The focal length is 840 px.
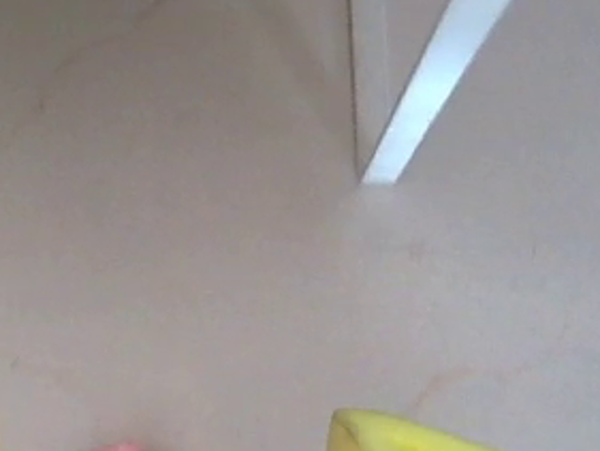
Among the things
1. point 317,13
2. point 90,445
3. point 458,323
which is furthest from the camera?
point 317,13

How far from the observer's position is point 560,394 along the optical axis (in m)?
0.28

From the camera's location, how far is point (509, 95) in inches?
12.22

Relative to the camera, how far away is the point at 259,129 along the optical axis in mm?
298

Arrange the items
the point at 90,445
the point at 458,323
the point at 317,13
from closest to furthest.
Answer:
the point at 90,445, the point at 458,323, the point at 317,13

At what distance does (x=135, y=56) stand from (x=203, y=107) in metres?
0.03

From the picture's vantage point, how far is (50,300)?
0.28 metres

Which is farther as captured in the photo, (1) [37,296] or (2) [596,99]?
(2) [596,99]

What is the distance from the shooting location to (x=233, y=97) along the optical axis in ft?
0.99

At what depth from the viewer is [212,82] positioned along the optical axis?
0.30m

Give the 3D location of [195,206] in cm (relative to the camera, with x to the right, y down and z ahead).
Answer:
(-3.6, -0.7, 28.9)

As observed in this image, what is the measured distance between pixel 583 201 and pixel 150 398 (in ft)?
0.52

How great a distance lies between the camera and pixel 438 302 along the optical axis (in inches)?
11.35

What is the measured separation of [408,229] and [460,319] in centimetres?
3.3

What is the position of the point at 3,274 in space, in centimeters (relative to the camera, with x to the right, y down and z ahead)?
(-10.1, 1.7, 27.6)

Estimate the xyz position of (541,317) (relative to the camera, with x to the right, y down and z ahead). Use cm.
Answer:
(7.6, 2.9, 29.0)

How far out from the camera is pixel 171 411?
27.1 cm

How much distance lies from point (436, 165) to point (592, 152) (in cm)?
5.3

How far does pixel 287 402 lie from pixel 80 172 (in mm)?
105

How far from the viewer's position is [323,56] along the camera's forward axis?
30.9cm

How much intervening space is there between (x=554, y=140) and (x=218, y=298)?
0.421 feet

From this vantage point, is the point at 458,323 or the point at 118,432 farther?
the point at 458,323

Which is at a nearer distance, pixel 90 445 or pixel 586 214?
pixel 90 445
